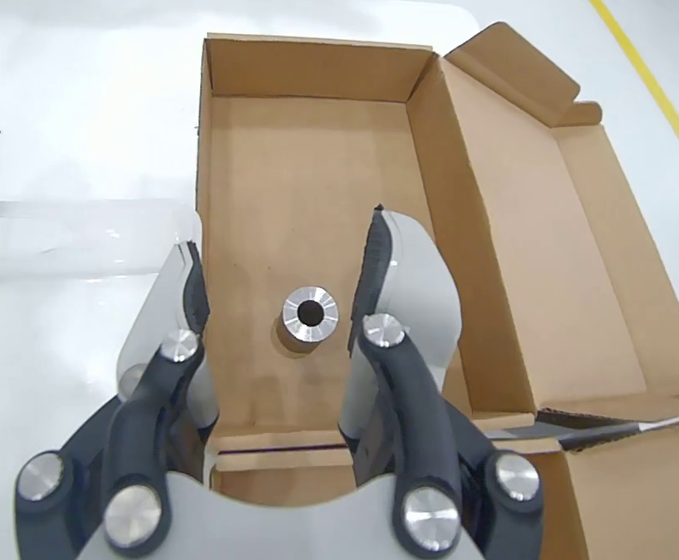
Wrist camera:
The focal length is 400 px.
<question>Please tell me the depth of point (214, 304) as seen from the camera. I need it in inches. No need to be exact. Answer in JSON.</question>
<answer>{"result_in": 12}</answer>
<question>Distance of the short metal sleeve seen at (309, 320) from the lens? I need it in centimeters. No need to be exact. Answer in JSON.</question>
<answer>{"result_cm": 27}</answer>
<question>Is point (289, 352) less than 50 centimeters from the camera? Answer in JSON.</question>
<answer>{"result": true}</answer>
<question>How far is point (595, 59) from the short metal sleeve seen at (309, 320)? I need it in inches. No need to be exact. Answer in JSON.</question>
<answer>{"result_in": 76}</answer>
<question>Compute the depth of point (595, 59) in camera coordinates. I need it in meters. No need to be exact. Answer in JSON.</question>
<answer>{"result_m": 1.59}</answer>
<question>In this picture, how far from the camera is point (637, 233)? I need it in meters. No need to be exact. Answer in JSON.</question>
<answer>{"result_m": 0.44}</answer>
